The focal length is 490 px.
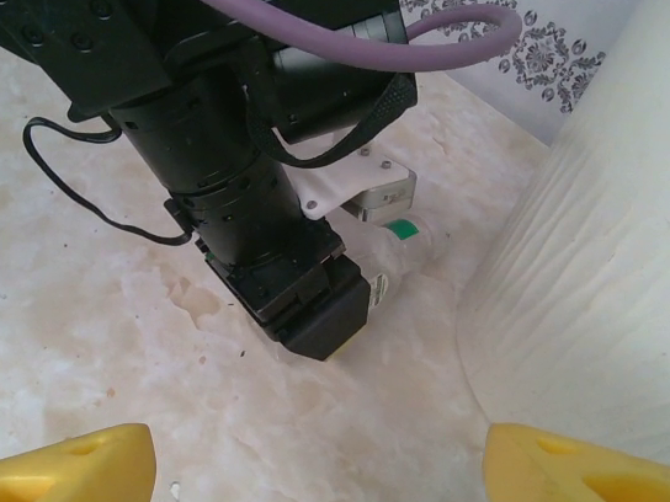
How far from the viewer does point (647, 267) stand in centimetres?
20.0

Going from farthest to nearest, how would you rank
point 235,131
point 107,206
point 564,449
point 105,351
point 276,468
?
point 107,206
point 105,351
point 276,468
point 235,131
point 564,449

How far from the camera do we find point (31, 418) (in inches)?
10.91

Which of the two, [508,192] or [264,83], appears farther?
[508,192]

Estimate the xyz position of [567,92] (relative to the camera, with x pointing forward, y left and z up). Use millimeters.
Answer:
(530, -249, 170)

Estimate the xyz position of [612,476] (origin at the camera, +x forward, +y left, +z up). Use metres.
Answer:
(0.070, -0.040, -0.033)

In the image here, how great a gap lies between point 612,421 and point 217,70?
0.826ft

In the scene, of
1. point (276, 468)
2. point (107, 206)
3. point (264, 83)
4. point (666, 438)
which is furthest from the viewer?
point (107, 206)

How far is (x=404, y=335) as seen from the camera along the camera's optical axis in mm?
367

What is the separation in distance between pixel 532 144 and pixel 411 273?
0.845 ft

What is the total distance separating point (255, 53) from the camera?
0.169 m

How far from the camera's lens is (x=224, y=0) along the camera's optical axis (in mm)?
125

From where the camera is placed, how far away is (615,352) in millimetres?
228

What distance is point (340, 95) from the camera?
0.184m

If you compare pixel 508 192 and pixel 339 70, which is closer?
pixel 339 70

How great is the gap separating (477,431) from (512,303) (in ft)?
0.333

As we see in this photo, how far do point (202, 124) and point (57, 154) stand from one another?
287mm

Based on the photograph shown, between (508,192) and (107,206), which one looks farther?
(508,192)

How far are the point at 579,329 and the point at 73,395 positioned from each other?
29.2 cm

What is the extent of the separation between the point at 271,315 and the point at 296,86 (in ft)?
0.381

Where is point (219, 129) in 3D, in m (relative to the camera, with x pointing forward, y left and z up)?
(0.193, 0.046, 0.048)

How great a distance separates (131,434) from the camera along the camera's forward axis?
0.082m

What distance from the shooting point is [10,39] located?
14.3cm
